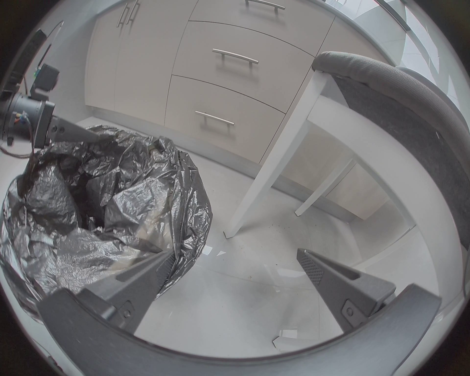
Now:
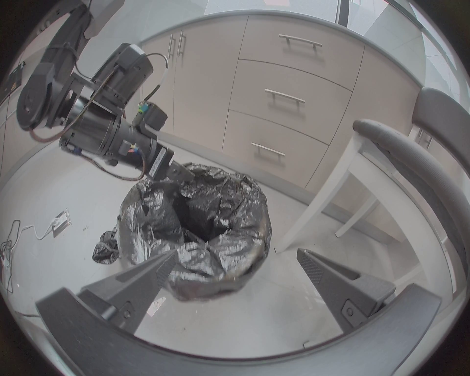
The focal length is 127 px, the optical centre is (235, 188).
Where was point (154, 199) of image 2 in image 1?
[44, 174]
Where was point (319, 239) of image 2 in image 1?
[277, 219]
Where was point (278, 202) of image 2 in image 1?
[231, 181]
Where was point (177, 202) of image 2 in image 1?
[81, 181]
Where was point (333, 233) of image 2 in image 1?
[293, 211]
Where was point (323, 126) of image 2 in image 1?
[279, 92]
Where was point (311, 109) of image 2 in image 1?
[266, 72]
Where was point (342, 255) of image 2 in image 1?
[303, 235]
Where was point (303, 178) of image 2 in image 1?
[257, 152]
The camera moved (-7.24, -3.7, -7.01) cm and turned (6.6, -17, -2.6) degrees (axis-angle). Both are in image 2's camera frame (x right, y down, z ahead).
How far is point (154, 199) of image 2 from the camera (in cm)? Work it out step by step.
Match in image 1: (44, 174)
Lens distortion: too large to triangulate
Estimated depth ≈ 18.7 cm
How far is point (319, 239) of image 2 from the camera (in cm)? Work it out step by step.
Match in image 1: (277, 219)
Lens distortion: too large to triangulate
Estimated depth ≈ 47.5 cm
